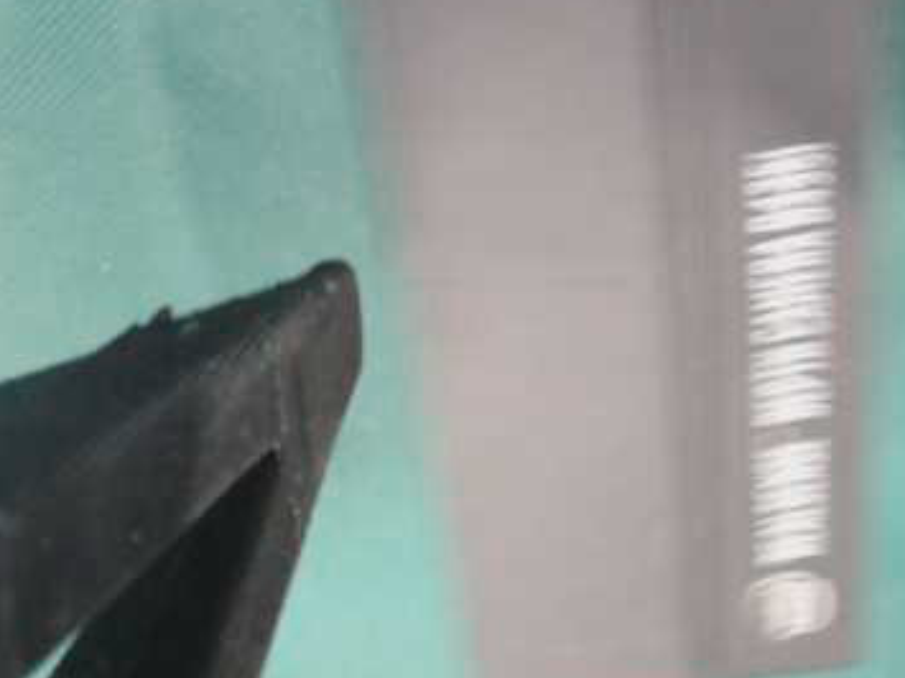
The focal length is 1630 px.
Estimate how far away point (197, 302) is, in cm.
27.5
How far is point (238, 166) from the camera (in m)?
0.262
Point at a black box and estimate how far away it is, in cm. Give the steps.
Pixel: (618, 151)
Edges: (382, 172), (866, 164)
Span in pixels = √((866 - 382)² + (172 - 164)²) = 484 px
Real span ≈ 5.0 cm
Depth = focal length · real span / span in pixels = 1630 · 5.0 / 484 = 16.8 cm
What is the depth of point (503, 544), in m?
0.195
